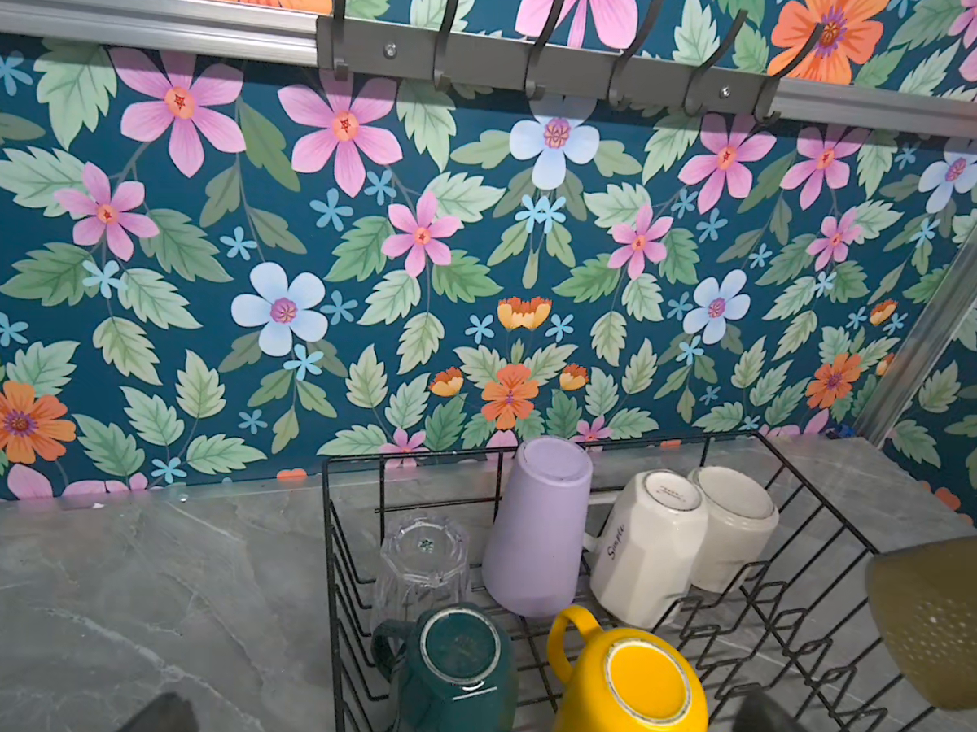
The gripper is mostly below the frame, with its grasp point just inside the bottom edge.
Q1. In the tool frame, what's the up-or-down component of the offset to the yellow mug at pixel <629, 730> from the tool axis?
A1. 20.1 cm down

Q2. Do you need to move left to be aligned with the dark green mug at pixel <450, 663>?
A2. yes

Q3. Give the horizontal offset in the image from the fingertips to the yellow mug at pixel <629, 730>.
A3. 9.0 cm to the right

Q4. How far does the arm still need to advance before the fingertips are even with the yellow mug at pixel <629, 730>?
A4. about 13.5 cm

Q5. If the end effector travels 8 cm straight along where it's pointed, does it stop short of the dark green mug at pixel <450, 663>?
A5. yes

